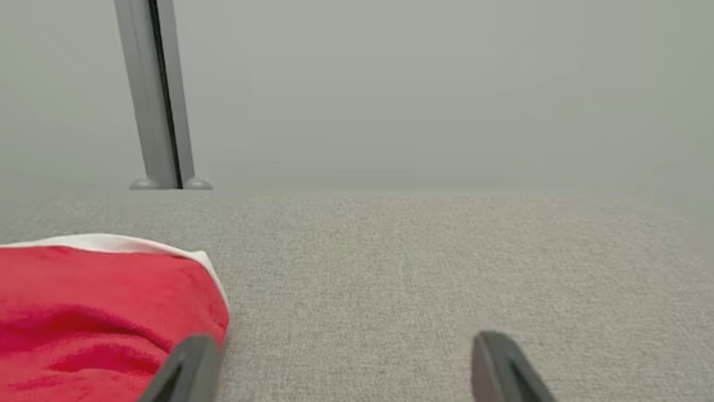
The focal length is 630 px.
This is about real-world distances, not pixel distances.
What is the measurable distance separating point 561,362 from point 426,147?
561mm

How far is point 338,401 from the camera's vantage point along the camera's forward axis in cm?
26.3

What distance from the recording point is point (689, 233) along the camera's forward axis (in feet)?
1.51

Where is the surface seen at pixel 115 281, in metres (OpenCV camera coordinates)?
(-0.100, 0.033, 0.256)

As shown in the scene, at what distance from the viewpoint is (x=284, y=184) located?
2.789 feet

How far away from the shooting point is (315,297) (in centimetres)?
33.9

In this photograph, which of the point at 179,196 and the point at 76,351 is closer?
the point at 76,351

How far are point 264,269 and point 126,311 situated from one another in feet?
0.44

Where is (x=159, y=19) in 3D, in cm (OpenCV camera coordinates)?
(-23.4, -21.1, 77.5)

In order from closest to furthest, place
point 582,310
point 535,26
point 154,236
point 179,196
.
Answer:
point 582,310 → point 154,236 → point 179,196 → point 535,26

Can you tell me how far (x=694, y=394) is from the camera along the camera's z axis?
28.1 cm

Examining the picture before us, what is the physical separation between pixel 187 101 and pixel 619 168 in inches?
22.15

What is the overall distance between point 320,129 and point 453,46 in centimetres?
18.8

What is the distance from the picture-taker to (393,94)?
80.7 cm

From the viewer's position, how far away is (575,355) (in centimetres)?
30.1

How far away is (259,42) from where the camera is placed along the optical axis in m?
0.78

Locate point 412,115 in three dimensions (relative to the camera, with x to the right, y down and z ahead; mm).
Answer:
(69, -103, 819)

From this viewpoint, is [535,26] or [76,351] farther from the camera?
[535,26]

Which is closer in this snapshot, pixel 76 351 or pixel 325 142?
pixel 76 351

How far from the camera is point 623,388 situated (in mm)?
282

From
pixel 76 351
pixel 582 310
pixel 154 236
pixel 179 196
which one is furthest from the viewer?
pixel 179 196

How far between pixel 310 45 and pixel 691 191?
539mm

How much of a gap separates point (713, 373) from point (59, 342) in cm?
29.1
